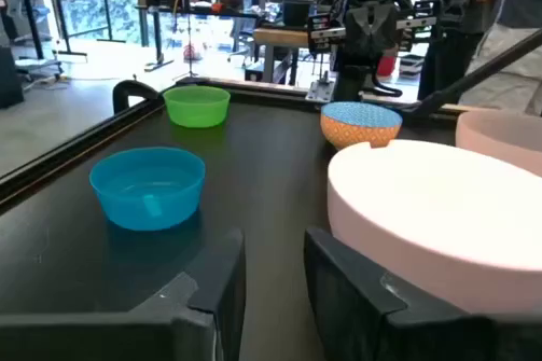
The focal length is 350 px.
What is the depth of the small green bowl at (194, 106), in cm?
59.5
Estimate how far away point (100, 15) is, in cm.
386.8
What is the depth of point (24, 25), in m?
3.448
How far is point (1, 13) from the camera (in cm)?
283.2
